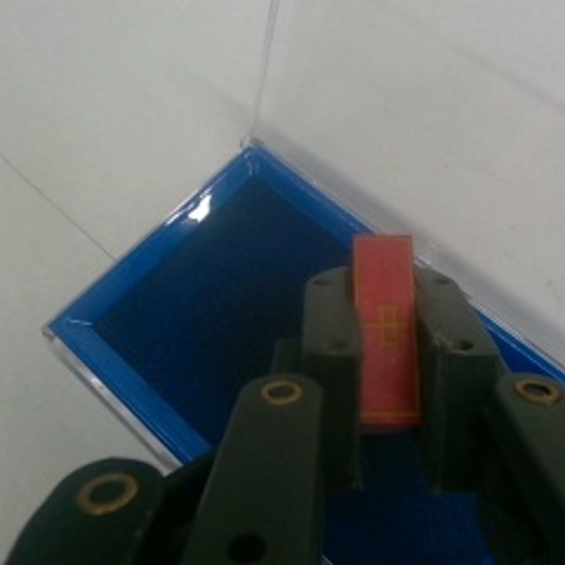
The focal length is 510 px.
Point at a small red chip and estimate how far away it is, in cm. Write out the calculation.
Position in the image: (382, 253)
Endpoints: (382, 235), (389, 428)
Size in the image = √((389 - 382)² + (428 - 235)²) = 193 px
Actual size ≈ 3.5 cm
Distance = focal length · actual size / size in the image = 510 · 3.5 / 193 = 9.2 cm
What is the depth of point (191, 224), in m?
0.15
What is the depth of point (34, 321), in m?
0.16
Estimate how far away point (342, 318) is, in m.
0.09
